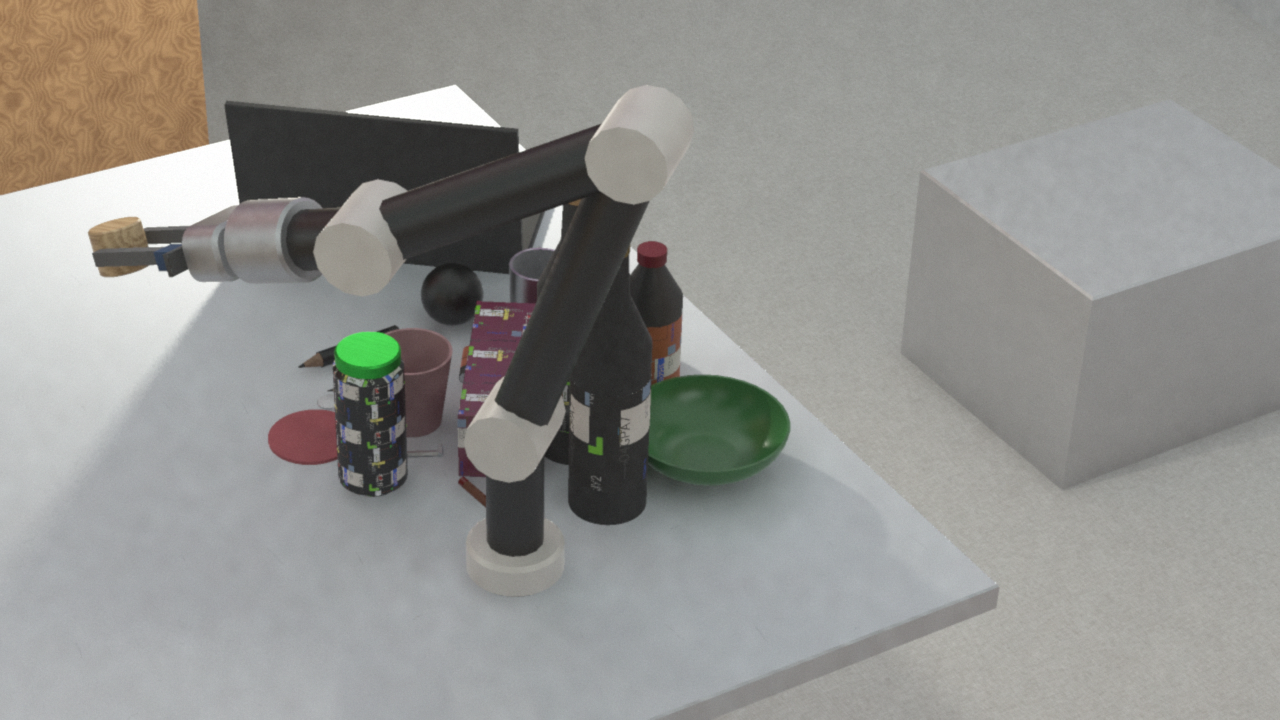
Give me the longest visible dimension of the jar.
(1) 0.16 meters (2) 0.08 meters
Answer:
(1) 0.16 meters
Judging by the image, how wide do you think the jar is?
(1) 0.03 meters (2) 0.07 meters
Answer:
(2) 0.07 meters
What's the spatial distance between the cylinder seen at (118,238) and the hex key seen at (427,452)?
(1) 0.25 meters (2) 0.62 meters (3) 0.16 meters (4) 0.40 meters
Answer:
(4) 0.40 meters
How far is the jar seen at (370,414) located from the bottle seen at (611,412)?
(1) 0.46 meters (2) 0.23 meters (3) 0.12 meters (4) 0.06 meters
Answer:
(2) 0.23 meters
